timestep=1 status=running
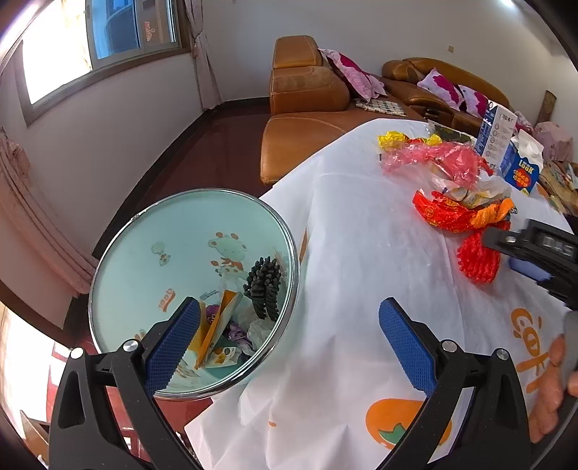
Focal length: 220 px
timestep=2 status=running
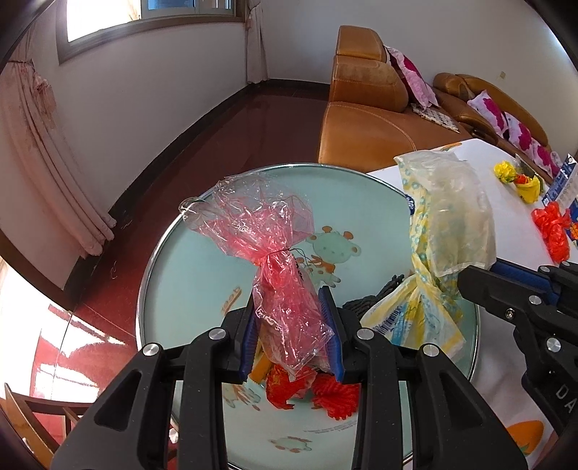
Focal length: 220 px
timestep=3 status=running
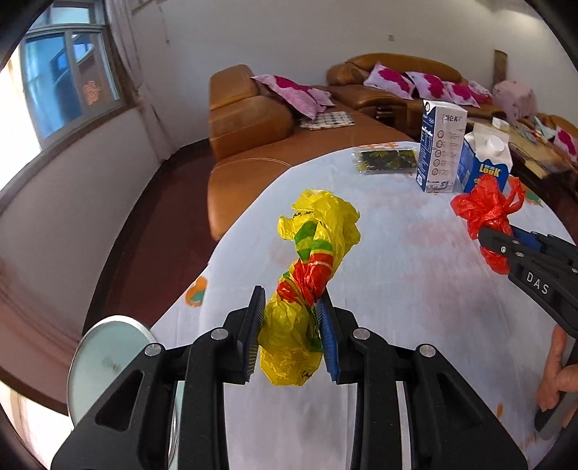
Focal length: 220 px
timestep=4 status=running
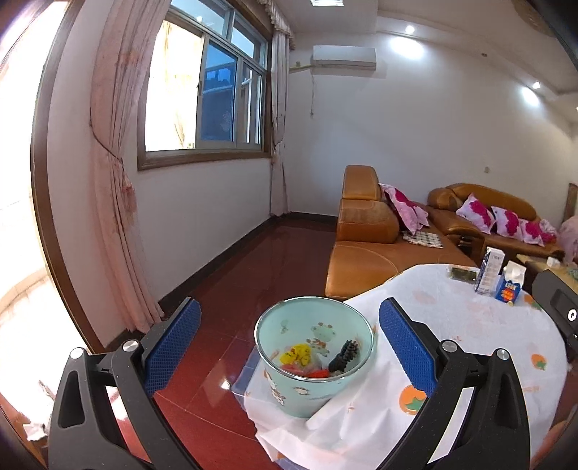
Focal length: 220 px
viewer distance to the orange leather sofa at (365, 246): 1285 mm
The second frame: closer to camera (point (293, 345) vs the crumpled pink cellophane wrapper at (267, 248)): Point (293, 345)
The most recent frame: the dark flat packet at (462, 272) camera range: 518 mm
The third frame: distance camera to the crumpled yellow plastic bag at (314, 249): 107 mm
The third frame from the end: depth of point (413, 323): 104 mm
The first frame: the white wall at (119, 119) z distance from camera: 910 mm
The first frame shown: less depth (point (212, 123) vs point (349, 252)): Point (349, 252)
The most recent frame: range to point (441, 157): 2281 mm
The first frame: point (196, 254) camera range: 308 mm
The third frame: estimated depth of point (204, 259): 1145 mm
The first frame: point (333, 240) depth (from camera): 175 mm
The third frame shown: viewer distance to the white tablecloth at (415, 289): 182 mm
